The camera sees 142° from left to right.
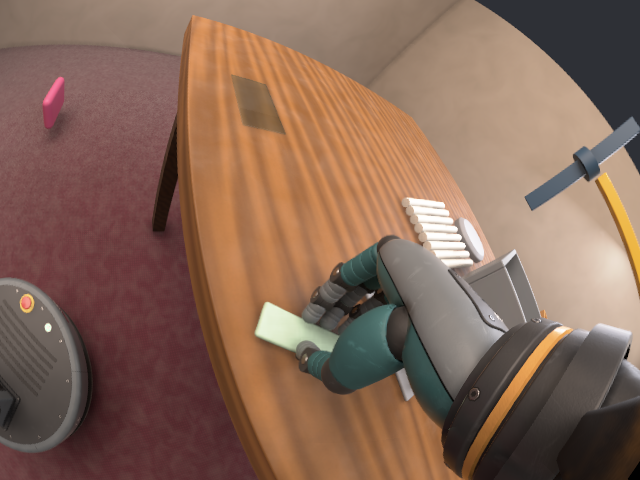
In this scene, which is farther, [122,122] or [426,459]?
[122,122]

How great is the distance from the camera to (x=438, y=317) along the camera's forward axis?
78 millimetres

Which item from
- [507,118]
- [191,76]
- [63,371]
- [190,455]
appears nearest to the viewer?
[191,76]

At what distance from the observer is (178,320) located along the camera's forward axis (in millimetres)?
772

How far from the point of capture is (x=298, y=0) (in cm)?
133.6

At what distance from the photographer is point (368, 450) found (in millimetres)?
165

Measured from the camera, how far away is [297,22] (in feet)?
4.997

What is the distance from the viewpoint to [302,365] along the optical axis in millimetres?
147

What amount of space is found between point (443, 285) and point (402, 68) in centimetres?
271.9

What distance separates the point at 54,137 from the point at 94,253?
65.7cm

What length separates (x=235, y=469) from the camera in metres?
0.601

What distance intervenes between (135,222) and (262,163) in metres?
0.859

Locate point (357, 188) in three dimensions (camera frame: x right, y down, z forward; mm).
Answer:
(51, -70, 344)

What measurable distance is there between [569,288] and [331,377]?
2.032m

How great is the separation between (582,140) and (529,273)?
3.447 ft

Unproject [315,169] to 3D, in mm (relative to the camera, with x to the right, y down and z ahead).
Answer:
(-5, -85, 306)

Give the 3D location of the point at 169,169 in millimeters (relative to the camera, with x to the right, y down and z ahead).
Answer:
(-420, -197, 621)

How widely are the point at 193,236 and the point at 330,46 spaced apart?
7.757ft

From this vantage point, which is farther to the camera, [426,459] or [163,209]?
[163,209]

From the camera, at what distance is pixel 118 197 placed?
2.640 feet

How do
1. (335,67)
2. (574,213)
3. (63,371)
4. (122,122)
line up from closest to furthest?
(63,371)
(122,122)
(574,213)
(335,67)

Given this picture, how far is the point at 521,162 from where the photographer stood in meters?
1.416

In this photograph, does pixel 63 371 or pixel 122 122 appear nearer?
pixel 63 371
